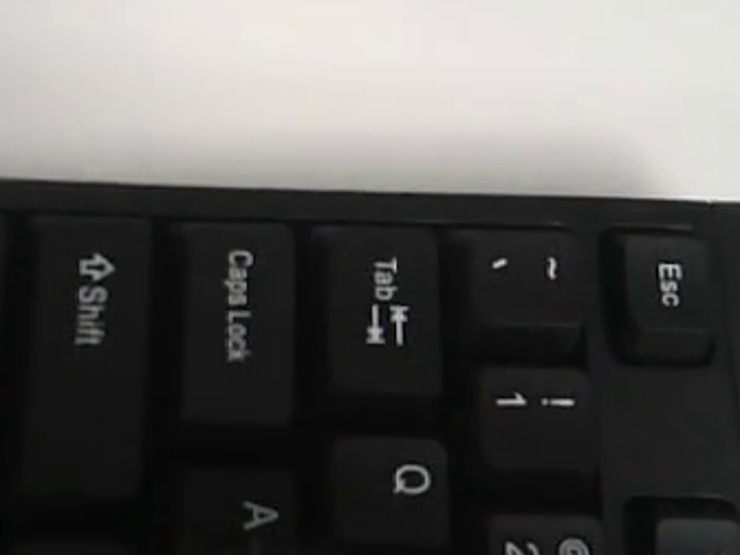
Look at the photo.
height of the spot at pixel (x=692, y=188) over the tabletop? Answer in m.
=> 0.000 m.
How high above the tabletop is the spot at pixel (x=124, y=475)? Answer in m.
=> 0.020 m.
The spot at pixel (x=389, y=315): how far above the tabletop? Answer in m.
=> 0.020 m.
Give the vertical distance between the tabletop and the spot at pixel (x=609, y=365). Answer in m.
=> 0.019 m.
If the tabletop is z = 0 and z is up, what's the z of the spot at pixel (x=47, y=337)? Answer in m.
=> 0.019 m.
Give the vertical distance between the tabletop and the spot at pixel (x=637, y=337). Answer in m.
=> 0.021 m.
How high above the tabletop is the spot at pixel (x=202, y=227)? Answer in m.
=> 0.018 m.
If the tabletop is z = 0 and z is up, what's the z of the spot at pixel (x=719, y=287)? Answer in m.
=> 0.019 m.
